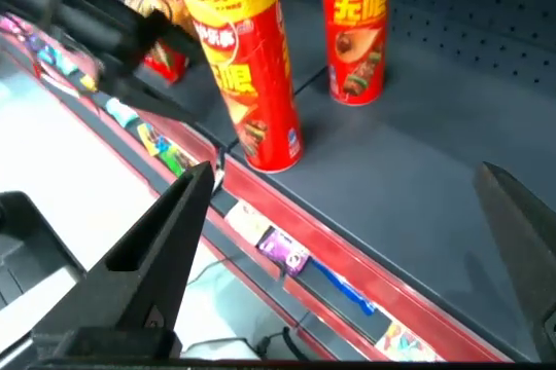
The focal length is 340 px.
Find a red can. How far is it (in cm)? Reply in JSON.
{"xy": [356, 16], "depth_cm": 31.5}
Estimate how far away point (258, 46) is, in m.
0.232
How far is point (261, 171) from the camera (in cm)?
36.2
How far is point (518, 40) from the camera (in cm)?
37.9
